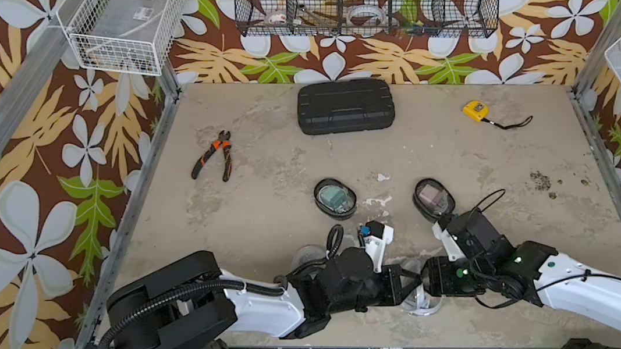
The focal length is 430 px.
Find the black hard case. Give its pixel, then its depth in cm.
(348, 104), 112.0 cm
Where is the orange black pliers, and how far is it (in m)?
(224, 142), 1.094 m
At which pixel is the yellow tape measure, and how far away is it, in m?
(478, 110), 1.159 m
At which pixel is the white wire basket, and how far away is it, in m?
(126, 14), 0.873 m
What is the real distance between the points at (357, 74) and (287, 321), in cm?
79.3
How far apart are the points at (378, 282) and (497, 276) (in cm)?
20.2
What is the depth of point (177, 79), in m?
1.25
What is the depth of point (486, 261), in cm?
66.3
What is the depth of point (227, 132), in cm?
112.1
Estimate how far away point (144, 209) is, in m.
1.00
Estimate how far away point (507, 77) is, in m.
1.26
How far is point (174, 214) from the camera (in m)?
0.98
